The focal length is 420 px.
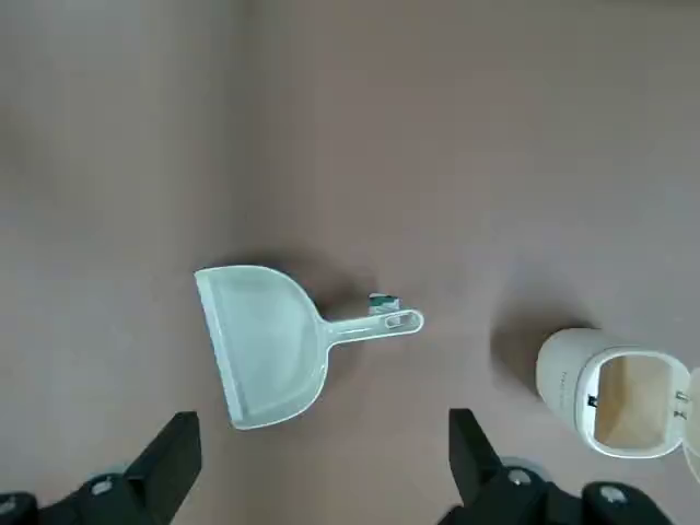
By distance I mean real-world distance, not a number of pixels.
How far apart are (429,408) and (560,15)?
0.58m

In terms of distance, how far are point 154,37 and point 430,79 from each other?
37.8cm

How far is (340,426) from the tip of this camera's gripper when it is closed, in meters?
0.49

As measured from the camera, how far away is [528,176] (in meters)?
0.59

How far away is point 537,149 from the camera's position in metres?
0.59

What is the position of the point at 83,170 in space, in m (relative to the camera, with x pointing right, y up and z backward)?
(-0.370, 0.130, -0.580)

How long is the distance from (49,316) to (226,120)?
37.4cm

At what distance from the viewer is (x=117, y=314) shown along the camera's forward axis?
1.958 feet

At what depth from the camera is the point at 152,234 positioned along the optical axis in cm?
58.9

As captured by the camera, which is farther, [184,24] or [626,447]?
[184,24]

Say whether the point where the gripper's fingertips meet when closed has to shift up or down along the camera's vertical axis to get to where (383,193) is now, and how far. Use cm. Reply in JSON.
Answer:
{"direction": "up", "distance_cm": 15.4}

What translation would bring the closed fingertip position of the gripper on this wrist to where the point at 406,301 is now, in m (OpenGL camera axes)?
(0.086, 0.002, -0.446)

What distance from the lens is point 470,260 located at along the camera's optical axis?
598 millimetres

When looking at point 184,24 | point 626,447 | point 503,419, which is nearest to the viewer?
point 626,447

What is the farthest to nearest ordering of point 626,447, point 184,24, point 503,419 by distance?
point 503,419 → point 184,24 → point 626,447

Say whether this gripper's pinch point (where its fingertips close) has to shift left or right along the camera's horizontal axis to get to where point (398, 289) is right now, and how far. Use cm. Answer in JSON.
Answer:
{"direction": "right", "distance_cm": 7.5}

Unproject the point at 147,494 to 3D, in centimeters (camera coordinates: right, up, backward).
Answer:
(-5.2, -5.8, -10.6)

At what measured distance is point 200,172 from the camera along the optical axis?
583mm

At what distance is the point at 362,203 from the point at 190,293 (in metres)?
0.27

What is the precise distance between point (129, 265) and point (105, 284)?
4.5 cm

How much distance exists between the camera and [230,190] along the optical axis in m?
0.59

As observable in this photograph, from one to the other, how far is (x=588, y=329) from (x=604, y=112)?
30.4cm

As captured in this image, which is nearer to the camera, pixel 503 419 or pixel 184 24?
pixel 184 24

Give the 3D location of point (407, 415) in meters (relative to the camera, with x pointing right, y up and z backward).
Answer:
(0.081, -0.219, -0.615)

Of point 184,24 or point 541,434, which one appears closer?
point 184,24

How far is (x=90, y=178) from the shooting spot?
1.907ft

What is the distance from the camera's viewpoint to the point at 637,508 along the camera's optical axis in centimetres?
8.6
